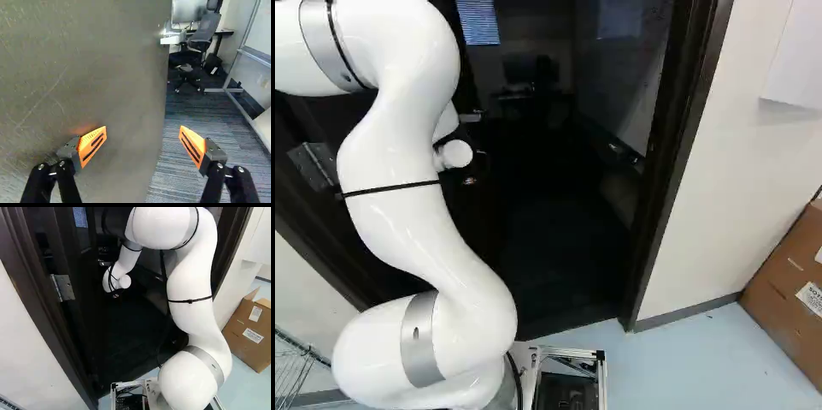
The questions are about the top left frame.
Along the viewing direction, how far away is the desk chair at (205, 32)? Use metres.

About 1.392 m

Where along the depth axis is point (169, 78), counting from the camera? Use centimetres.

About 224.5 cm

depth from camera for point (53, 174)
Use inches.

About 4.0 in

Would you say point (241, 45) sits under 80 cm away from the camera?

No

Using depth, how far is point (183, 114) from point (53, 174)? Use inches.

About 57.6 in

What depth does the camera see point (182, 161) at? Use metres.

About 0.945 m

